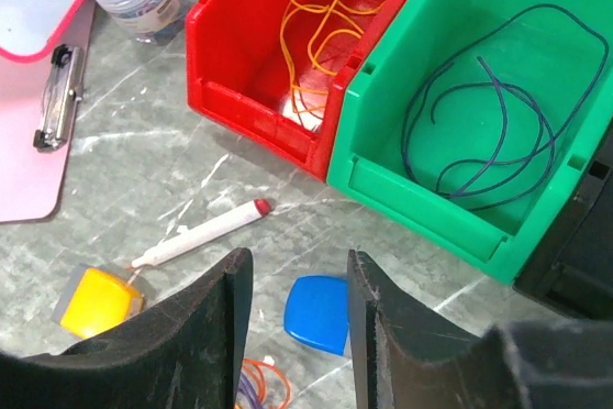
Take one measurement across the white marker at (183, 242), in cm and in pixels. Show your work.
Actual size ≈ 11.0 cm
Endpoints: (129, 268), (268, 203)
Size in the image = √((268 − 129)² + (268 − 203)²) = 153 px
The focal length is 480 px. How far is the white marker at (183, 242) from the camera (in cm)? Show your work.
Depth = focal length × actual size ÷ size in the image = 480 × 11.0 ÷ 153 = 34.5 cm
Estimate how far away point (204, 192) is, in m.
0.35
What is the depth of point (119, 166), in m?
0.37
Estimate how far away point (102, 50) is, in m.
0.42
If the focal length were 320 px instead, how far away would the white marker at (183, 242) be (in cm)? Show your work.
Depth = focal length × actual size ÷ size in the image = 320 × 11.0 ÷ 153 = 23.0 cm
